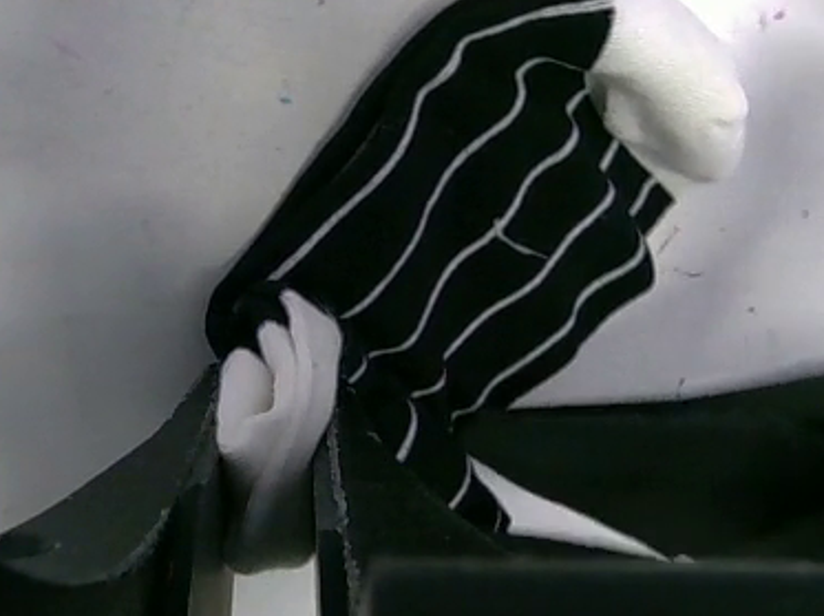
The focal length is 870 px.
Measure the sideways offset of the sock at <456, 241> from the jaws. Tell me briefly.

I'd say 33 millimeters to the right.

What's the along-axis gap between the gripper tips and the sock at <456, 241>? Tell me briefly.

Around 33 millimeters to go.

